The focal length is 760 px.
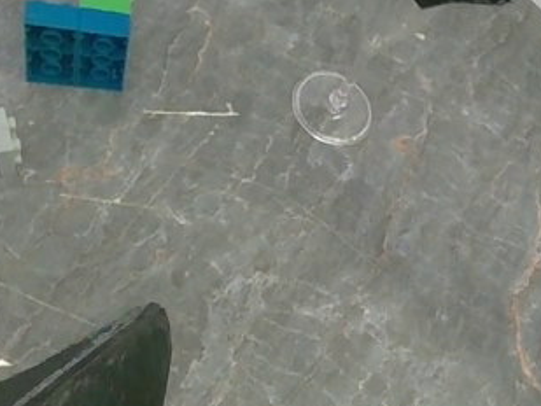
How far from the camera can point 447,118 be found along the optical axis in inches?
25.43

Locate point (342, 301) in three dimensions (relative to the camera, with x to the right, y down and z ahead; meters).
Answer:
(0.053, 0.071, 0.542)

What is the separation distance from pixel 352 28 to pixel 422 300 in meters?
0.253

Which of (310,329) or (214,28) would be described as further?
(214,28)

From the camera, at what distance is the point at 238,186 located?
566 millimetres

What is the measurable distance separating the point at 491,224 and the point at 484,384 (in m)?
0.136

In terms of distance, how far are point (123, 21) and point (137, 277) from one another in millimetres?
169

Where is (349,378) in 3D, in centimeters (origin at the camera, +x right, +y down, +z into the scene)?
(5.5, 12.1, 51.7)

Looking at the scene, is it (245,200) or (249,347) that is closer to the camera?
(249,347)

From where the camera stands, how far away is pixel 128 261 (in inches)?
20.50

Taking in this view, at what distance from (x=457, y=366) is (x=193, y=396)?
19.1 centimetres

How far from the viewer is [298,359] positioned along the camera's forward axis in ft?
1.690

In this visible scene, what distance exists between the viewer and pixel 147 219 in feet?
1.765

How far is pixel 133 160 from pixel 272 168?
9.9cm

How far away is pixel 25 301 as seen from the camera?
495mm

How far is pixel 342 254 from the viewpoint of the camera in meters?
0.560

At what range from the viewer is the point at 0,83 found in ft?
1.838

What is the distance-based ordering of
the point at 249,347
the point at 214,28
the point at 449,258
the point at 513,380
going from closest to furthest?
the point at 249,347 → the point at 513,380 → the point at 449,258 → the point at 214,28

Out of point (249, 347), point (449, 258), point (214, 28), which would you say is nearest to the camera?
point (249, 347)

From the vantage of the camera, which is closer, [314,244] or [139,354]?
[139,354]

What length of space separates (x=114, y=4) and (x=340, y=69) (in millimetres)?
195

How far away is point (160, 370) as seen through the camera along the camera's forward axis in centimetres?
14.7

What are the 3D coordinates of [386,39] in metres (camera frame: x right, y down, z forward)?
(0.104, -0.146, 0.670)
